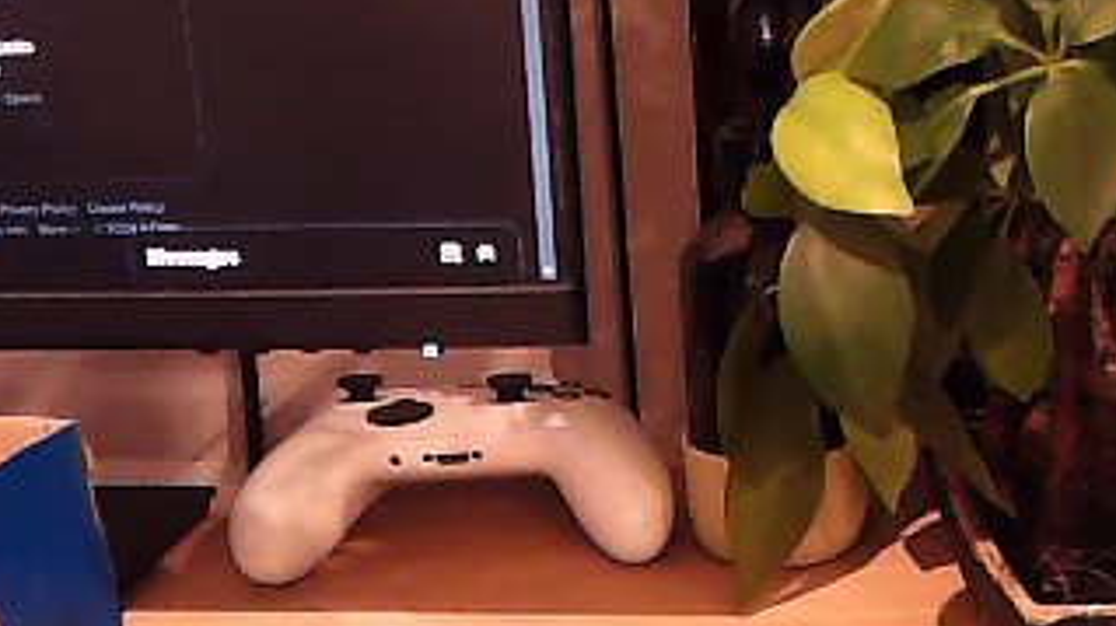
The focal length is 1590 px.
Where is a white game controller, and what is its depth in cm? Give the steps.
Location: (523, 424)
Edge pixels: (246, 483), (658, 459)
Size in the image = √((658 − 246)² + (483 − 459)²) = 413 px
Actual size ≈ 14.7 cm
Distance from the camera = focal length × actual size ÷ size in the image = 1590 × 14.7 ÷ 413 = 56.6 cm
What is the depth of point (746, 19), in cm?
50.4
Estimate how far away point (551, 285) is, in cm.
43.7
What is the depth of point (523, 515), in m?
0.617
